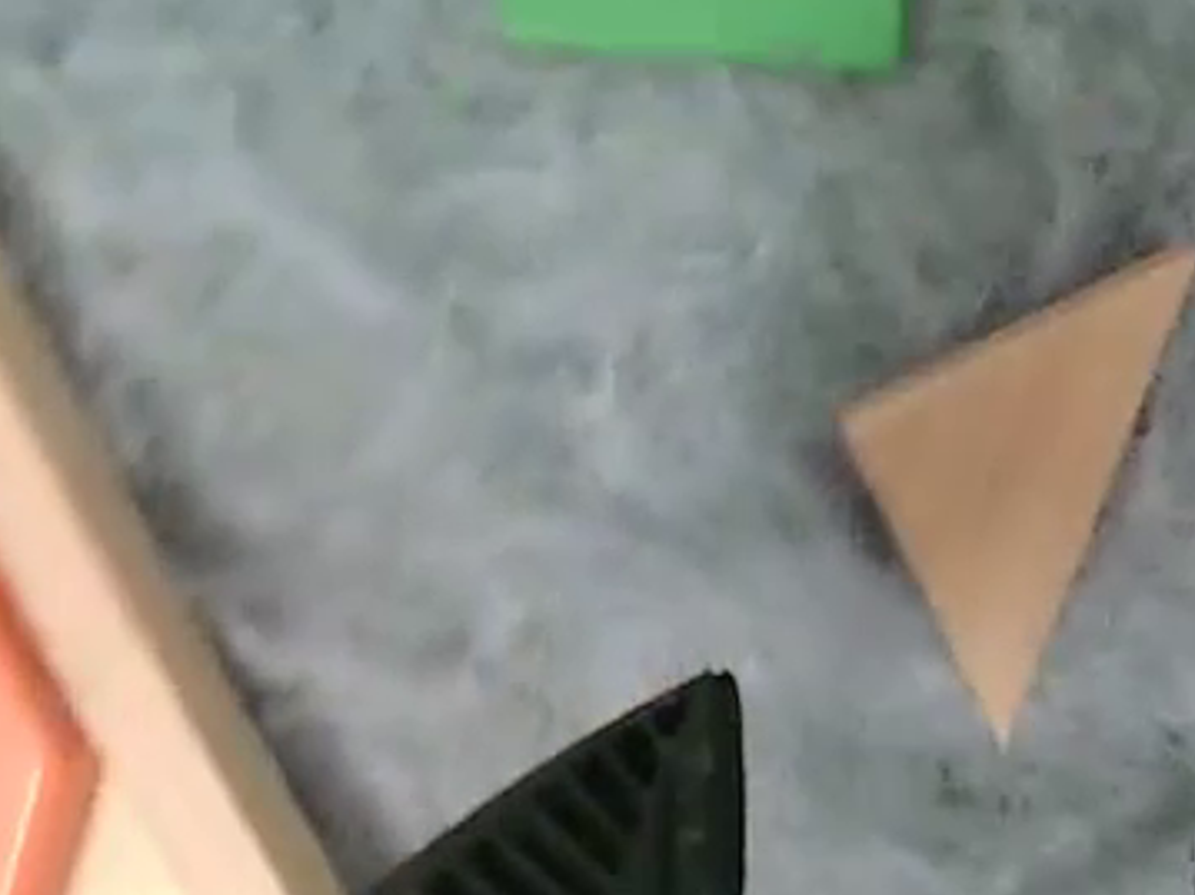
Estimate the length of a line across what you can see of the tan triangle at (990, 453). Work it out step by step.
Real size ≈ 2.4 cm
Edges: (859, 402), (1104, 497)
Apparent size = sqrt((1104 - 859)^2 + (497 - 402)^2) = 263 px
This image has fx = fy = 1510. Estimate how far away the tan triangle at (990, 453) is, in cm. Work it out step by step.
Distance = focal length * real size / apparent size = 1510 * 2.4 / 263 = 13.8 cm
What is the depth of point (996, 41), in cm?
13.7
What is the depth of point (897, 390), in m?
0.141
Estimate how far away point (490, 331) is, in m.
0.145
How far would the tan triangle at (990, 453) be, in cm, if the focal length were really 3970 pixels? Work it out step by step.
Distance = focal length * real size / apparent size = 3970 * 2.4 / 263 = 36.2 cm
